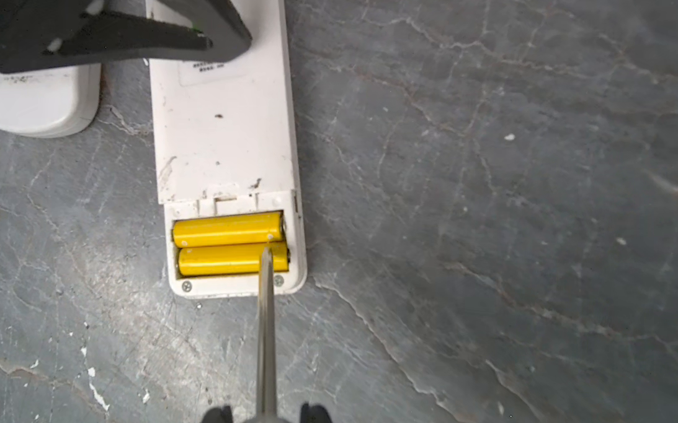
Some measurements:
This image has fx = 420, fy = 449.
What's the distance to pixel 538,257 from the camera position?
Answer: ~0.159 m
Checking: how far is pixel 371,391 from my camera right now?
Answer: ~0.162 m
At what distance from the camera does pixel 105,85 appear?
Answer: ~0.172 m
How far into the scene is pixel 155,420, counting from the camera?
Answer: ~0.168 m
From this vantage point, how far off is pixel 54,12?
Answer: ~0.085 m
